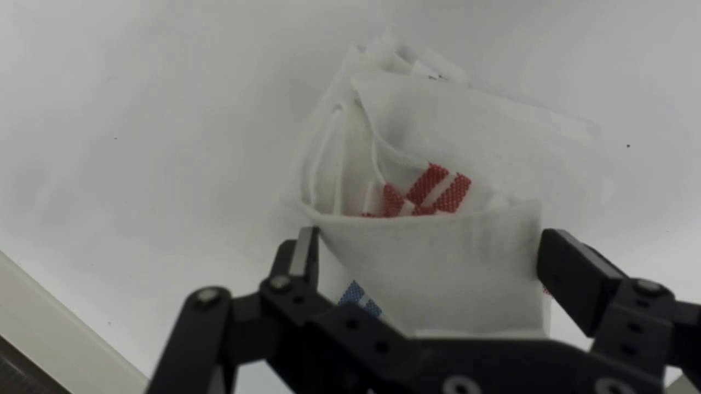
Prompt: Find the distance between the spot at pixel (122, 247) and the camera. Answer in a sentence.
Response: Looking through the camera, the spot at pixel (122, 247) is about 31.8 centimetres away.

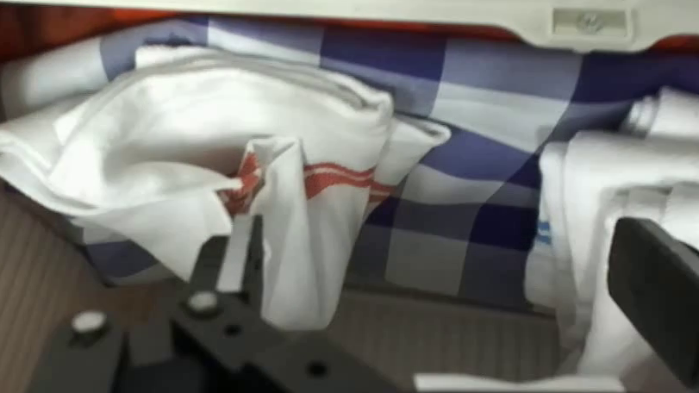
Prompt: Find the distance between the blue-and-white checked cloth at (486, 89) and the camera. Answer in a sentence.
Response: Looking through the camera, the blue-and-white checked cloth at (486, 89) is about 22.2 centimetres away.

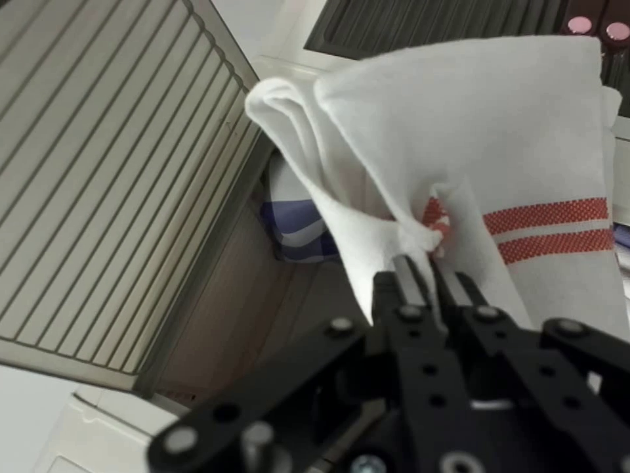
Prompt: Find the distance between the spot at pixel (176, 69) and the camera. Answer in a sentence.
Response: Looking through the camera, the spot at pixel (176, 69) is about 26.5 centimetres away.

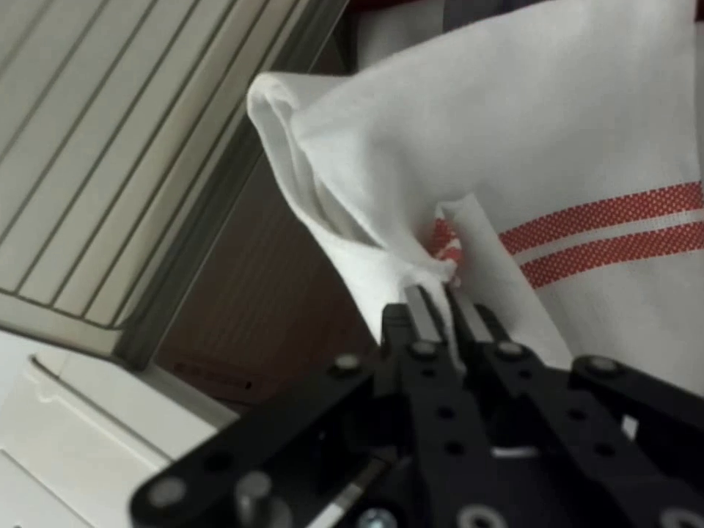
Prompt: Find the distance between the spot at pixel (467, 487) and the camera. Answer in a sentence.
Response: Looking through the camera, the spot at pixel (467, 487) is about 7.8 centimetres away.

